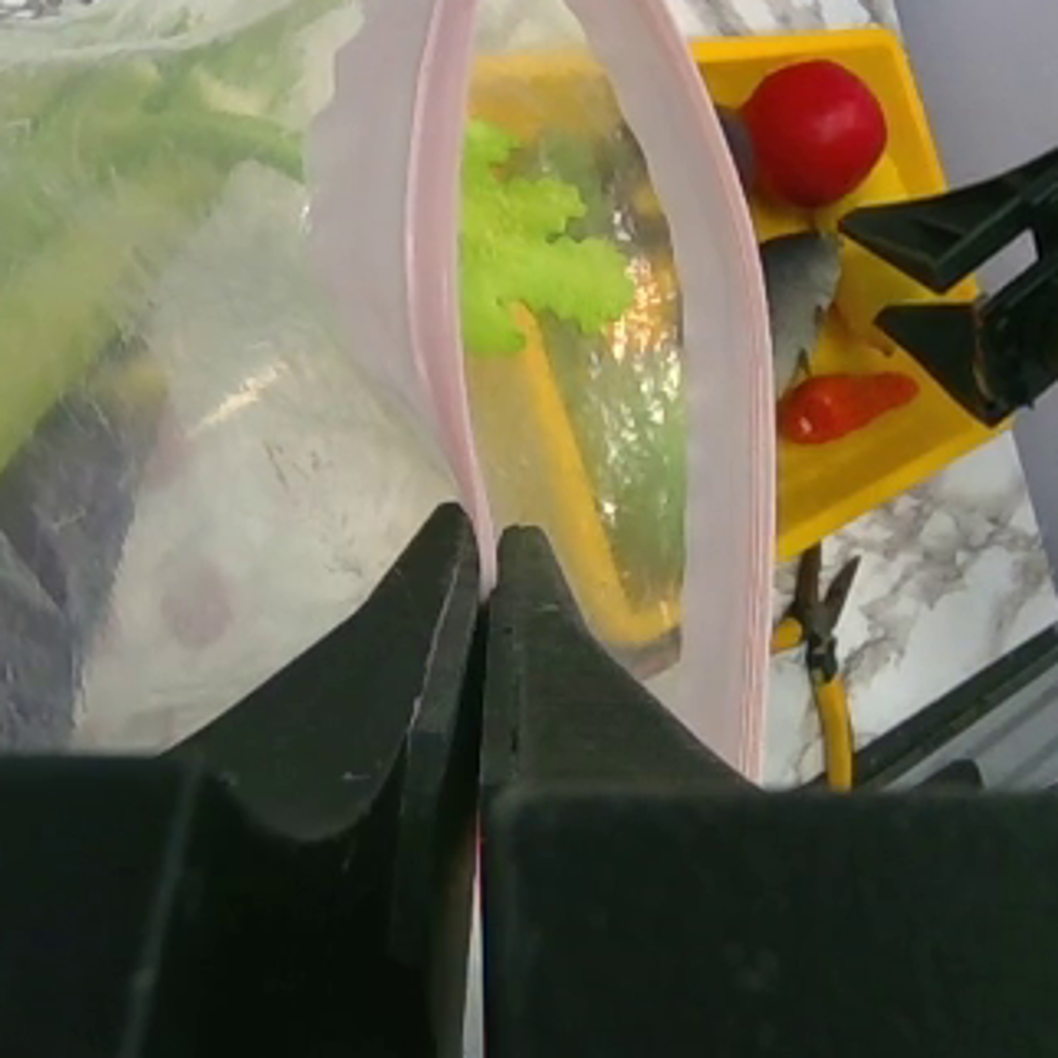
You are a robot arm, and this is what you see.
Question: Is the breadth of the red tomato located at x=816, y=129 smaller than 10 cm? Reply YES or NO.
Answer: YES

Question: What's the distance between the yellow tray located at x=839, y=478 and the red tomato located at x=816, y=129? Round it.
Answer: 19 cm

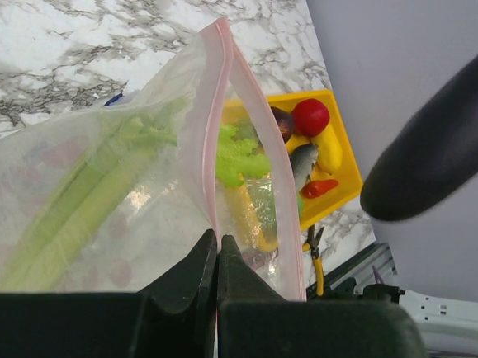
Question: What's the distance between the yellow tray located at x=316, y=208 and the red tomato located at x=310, y=115? Round it.
Answer: 19 cm

